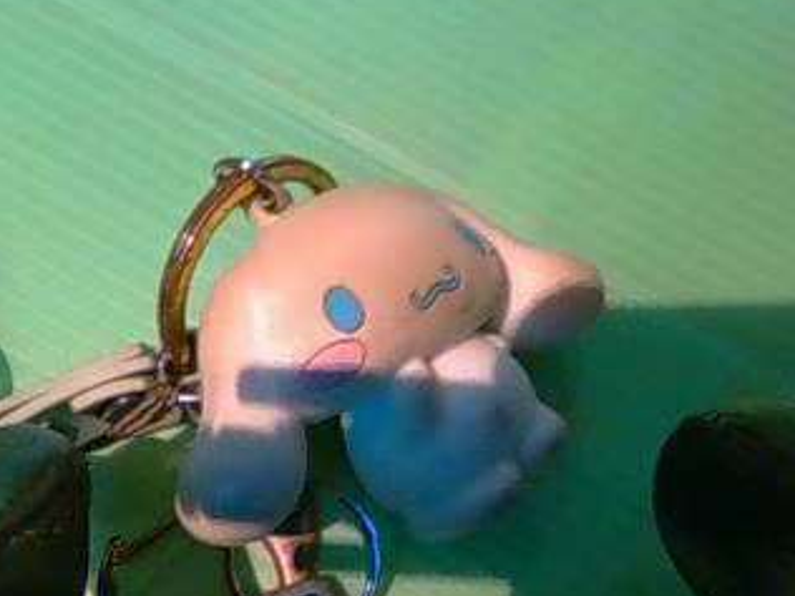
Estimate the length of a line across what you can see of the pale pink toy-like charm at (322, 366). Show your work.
Physical size ≈ 3.7 cm
Opposite edges: (198, 351), (535, 394)
Apparent size = √((535 − 198)² + (394 − 351)²) = 340 px
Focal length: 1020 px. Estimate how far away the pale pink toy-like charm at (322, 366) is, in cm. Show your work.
Distance from the camera = focal length × physical size / apparent size = 1020 × 3.7 / 340 = 11.1 cm
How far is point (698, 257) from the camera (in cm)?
12.8
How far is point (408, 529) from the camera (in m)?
0.12
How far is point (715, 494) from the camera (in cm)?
9.2
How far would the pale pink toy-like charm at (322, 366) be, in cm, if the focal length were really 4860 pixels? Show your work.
Distance from the camera = focal length × physical size / apparent size = 4860 × 3.7 / 340 = 52.9 cm
